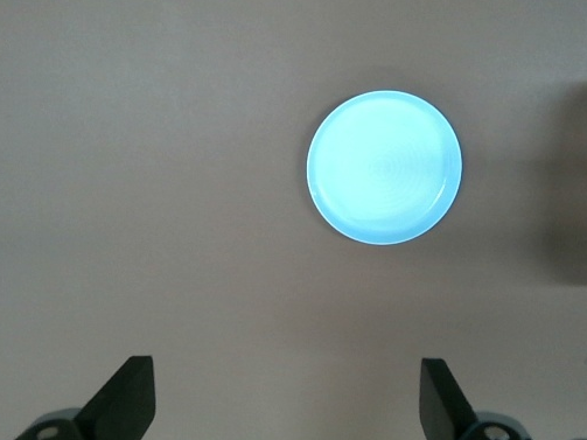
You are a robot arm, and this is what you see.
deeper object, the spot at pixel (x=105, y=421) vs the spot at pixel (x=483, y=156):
spot at pixel (x=483, y=156)
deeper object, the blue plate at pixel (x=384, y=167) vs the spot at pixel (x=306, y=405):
spot at pixel (x=306, y=405)
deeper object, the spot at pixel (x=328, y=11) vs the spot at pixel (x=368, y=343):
spot at pixel (x=368, y=343)
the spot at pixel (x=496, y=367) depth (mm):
606
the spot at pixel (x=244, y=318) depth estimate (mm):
616
